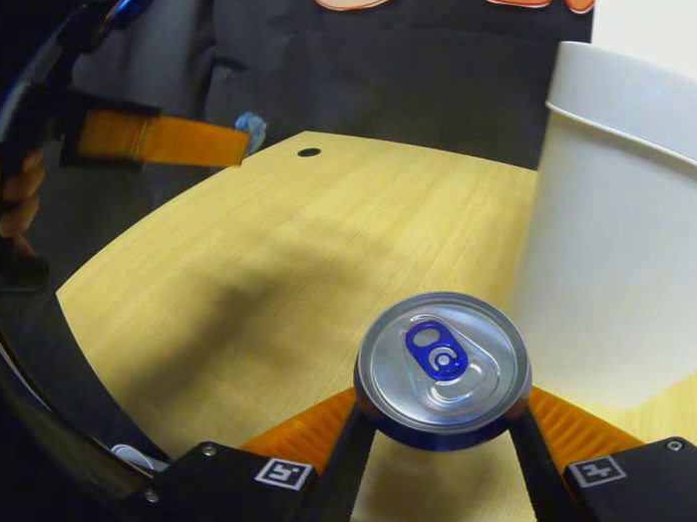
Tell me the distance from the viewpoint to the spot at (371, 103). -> It's roughly 71.1cm from the lens.
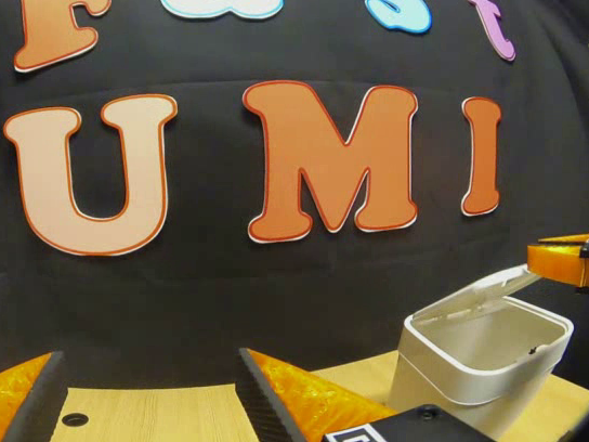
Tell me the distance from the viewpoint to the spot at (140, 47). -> It's roughly 48.5cm from the lens.
